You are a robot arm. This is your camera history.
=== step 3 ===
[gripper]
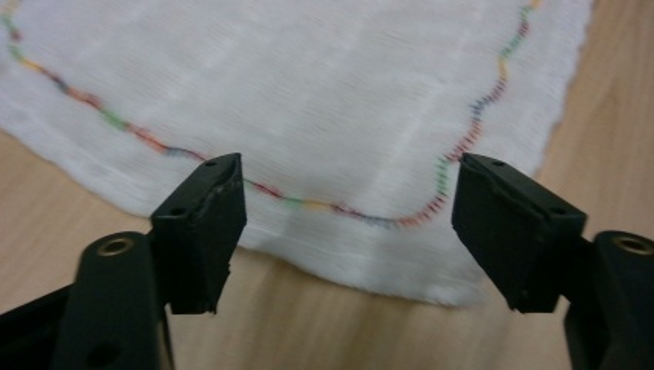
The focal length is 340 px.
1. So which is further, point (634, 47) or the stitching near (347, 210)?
Point (634, 47)
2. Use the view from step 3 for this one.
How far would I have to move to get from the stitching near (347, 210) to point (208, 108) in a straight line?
~76mm
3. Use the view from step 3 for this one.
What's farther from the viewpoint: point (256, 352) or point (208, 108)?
Point (208, 108)
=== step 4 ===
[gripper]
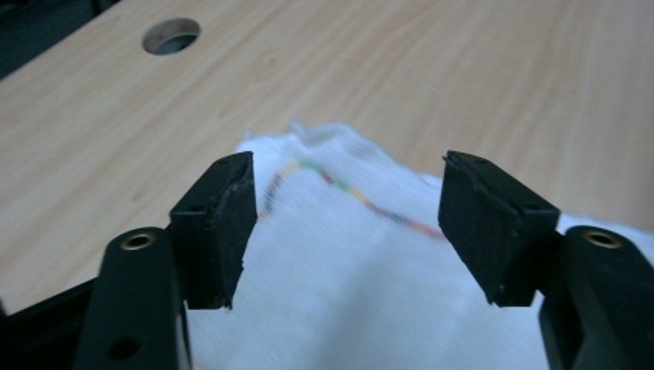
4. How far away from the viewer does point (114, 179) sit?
~209mm
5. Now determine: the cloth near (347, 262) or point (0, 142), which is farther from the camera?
Point (0, 142)
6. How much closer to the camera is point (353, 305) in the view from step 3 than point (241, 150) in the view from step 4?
97mm
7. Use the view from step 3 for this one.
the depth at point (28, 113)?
~146mm
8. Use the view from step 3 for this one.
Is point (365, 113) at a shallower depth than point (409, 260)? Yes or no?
No
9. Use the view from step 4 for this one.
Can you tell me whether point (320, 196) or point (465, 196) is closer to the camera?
Point (465, 196)
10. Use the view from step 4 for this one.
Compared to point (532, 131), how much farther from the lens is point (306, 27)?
~70mm
